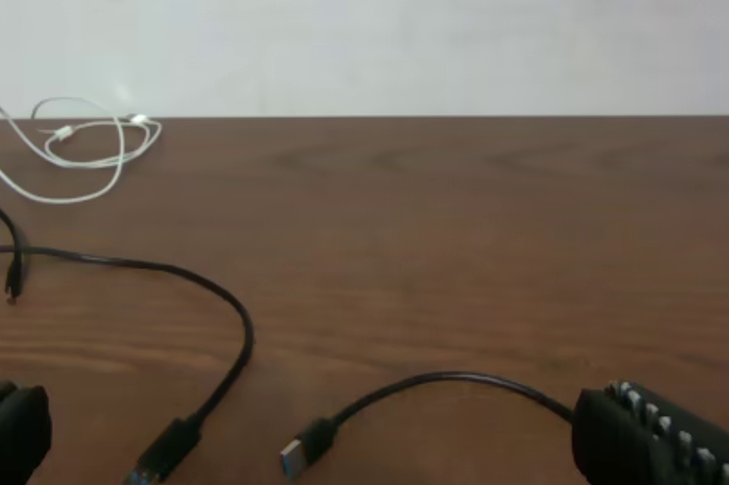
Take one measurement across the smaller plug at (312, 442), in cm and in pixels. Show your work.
Actual size ≈ 3.4 cm
Edges: (283, 472), (333, 422)
Size in the image = sqrt((333 - 283)^2 + (472 - 422)^2) = 71 px
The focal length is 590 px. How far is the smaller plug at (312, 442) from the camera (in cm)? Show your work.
Distance from the camera = focal length * actual size / size in the image = 590 * 3.4 / 71 = 28.3 cm
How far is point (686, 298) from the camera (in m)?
0.365
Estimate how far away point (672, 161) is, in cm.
52.2
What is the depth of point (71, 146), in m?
0.555
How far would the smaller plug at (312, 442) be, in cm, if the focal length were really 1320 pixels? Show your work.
Distance from the camera = focal length * actual size / size in the image = 1320 * 3.4 / 71 = 63.2 cm
